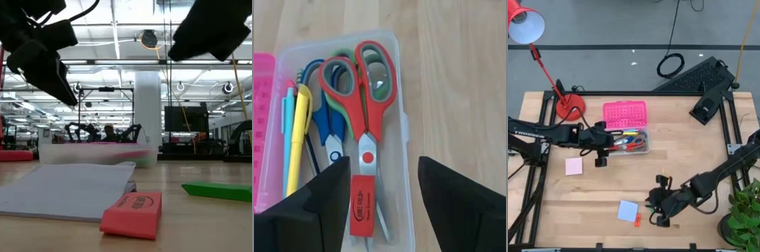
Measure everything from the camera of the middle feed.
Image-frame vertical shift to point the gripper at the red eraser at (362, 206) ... Down.
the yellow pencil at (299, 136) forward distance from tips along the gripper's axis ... 112mm.
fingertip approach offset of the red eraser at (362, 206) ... 60mm.
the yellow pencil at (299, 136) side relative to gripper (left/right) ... Left.
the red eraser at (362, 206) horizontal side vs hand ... Left.
